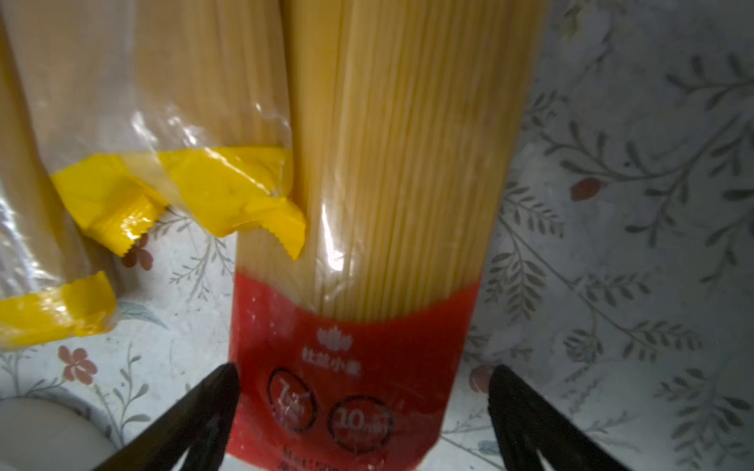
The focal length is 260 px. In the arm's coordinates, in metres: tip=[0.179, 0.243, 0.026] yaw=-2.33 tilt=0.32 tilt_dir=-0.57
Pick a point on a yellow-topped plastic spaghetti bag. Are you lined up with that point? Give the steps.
Yellow-topped plastic spaghetti bag: at (155, 87)
Spot straight below the gripper: (360, 380)
Error right in the picture ~ -0.047 m
Error up in the picture ~ 0.086 m
Picture right, in the arm's axes = (cos(yaw), sin(yaw)) = (cos(-2.33), sin(-2.33)) = (-0.688, -0.725)
Picture up, in the arm's axes = (-sin(yaw), cos(yaw)) = (0.725, -0.688)
Move = error right * picture right + error up * picture up = -0.047 * (-0.688, -0.725) + 0.086 * (0.725, -0.688) = (0.095, -0.025) m
Goal = tip + move = (0.179, 0.243) + (0.095, -0.025) = (0.274, 0.218) m
Distance to move = sqrt(0.095**2 + (-0.025)**2) = 0.098 m
Lined up (within 0.02 m)? 0.098 >= 0.02, so no
